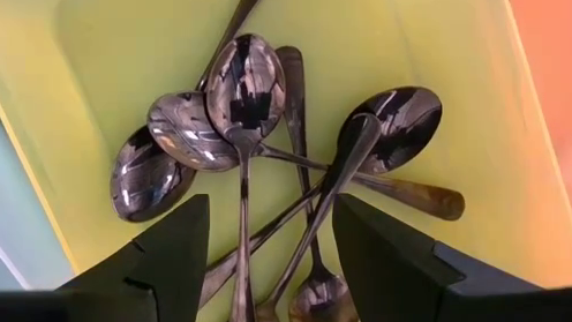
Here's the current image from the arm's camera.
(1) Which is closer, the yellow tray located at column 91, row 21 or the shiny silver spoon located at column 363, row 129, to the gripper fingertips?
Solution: Looks like the shiny silver spoon.
